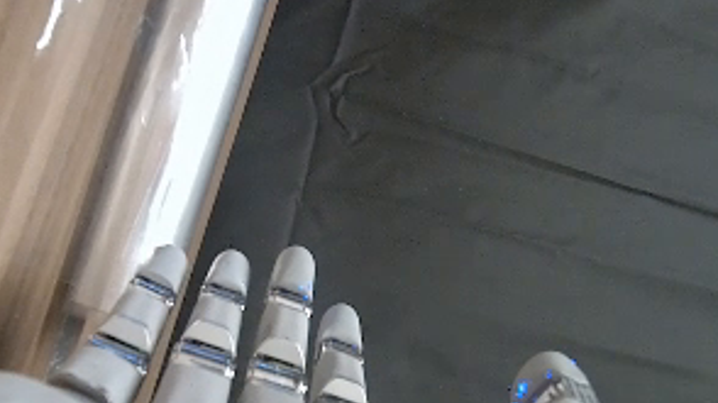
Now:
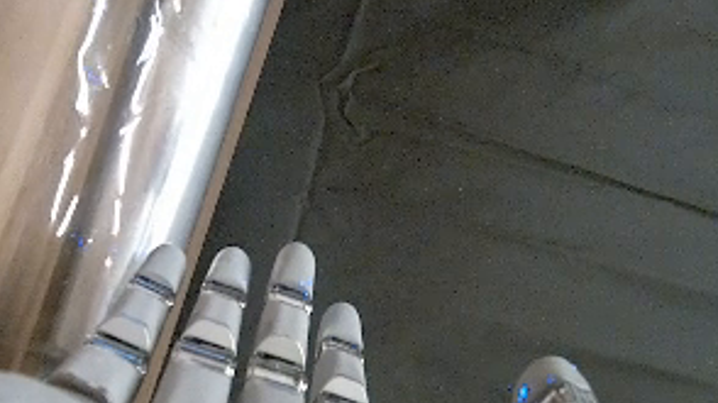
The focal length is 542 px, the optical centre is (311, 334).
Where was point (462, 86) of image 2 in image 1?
[451, 87]
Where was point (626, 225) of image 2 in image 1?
[610, 219]
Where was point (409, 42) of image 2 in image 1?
[398, 45]
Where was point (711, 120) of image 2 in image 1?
[690, 117]
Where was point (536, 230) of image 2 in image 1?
[524, 225]
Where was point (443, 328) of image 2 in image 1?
[435, 321]
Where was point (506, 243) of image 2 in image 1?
[496, 237]
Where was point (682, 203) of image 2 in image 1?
[664, 198]
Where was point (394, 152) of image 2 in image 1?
[385, 151]
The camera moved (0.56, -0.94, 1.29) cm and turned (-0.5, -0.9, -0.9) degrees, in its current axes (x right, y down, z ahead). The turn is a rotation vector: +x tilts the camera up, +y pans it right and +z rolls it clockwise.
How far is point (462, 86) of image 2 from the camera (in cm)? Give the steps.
In image 1: (451, 87)
Lens distortion: small, but non-square pixels can throw off triangulation
Depth by eye ≈ 58.6 cm
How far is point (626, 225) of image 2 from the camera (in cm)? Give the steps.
In image 1: (610, 219)
Lens distortion: small, but non-square pixels can throw off triangulation
Depth by eye ≈ 58.1 cm
